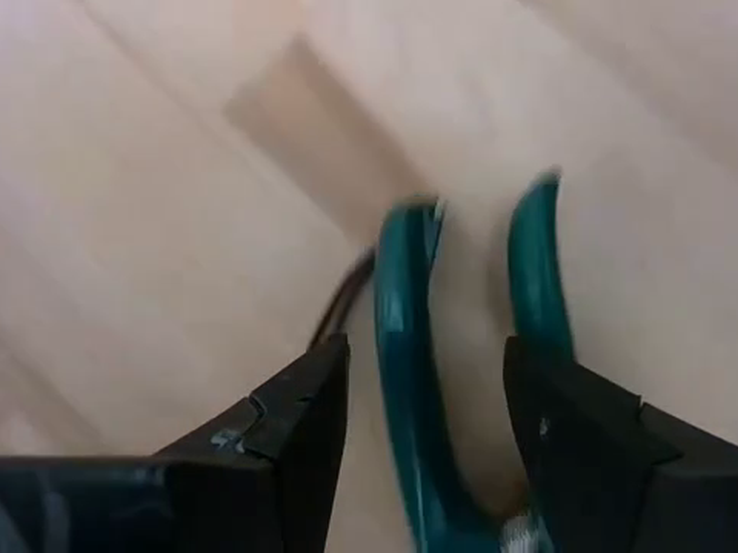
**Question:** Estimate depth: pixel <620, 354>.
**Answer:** 130 millimeters from the camera.

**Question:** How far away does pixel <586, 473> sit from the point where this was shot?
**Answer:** It's 71 millimeters away.

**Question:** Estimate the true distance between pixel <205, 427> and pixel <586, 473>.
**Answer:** Around 54 millimeters.

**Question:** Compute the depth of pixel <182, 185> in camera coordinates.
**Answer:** That's 139 millimeters.

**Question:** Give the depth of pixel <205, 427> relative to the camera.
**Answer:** Close to 66 millimeters.

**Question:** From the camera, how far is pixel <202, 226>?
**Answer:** I'd estimate 137 millimeters.

